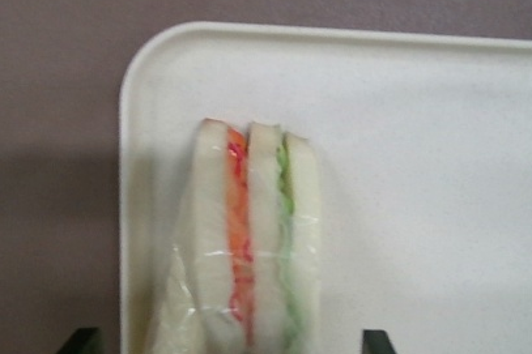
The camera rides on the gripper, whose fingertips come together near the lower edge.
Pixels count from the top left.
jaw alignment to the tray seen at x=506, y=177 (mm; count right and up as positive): 118, 43
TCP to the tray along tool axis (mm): 72
